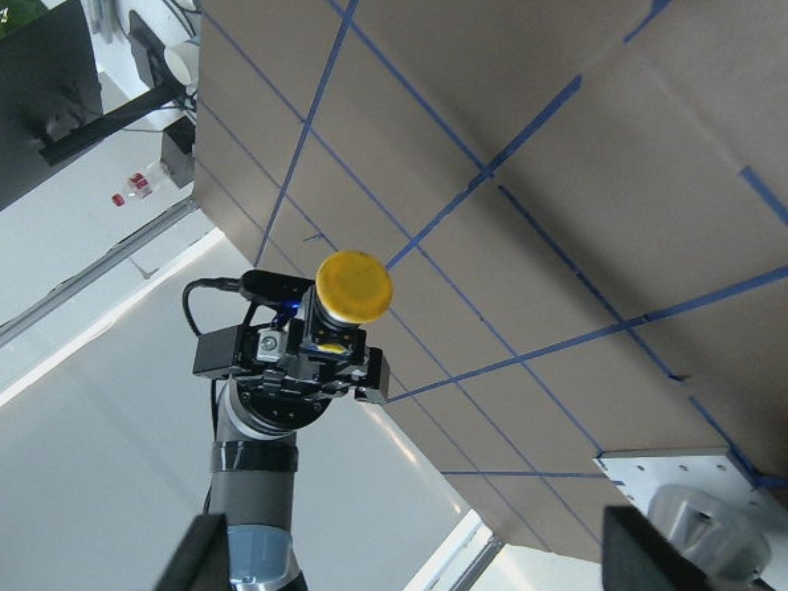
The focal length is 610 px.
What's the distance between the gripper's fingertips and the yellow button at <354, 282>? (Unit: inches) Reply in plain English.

Distance from the fingertips to the yellow button at <354, 282>: 6.8 inches.

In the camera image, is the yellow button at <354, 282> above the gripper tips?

Yes.

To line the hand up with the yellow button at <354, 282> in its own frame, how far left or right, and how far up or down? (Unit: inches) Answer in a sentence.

It's 0.8 inches to the left and 2.1 inches up in the gripper's frame.

